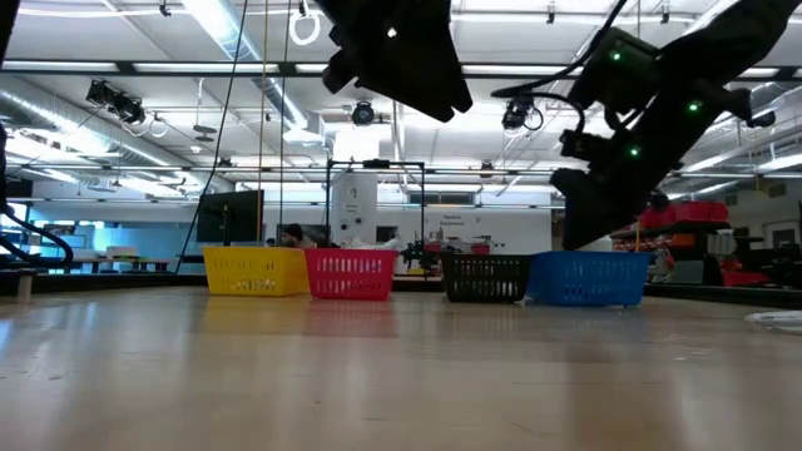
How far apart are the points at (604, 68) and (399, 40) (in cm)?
23.7
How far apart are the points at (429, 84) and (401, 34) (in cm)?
4.6
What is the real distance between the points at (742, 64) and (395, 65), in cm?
32.1
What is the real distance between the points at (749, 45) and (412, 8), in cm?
32.5
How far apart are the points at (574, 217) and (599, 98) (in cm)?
13.4
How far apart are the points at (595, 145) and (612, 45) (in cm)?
10.3
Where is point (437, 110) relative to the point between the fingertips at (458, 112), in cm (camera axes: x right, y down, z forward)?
-1.5, -0.3, 0.8
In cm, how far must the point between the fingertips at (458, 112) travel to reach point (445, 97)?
2.6
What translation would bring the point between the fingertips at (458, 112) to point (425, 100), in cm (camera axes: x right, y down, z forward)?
-2.5, -1.0, 0.5
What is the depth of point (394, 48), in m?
0.261
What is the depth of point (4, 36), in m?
0.380
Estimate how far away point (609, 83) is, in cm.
38.9
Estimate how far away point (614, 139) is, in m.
0.428
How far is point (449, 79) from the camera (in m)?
0.283
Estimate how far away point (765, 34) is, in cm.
36.4
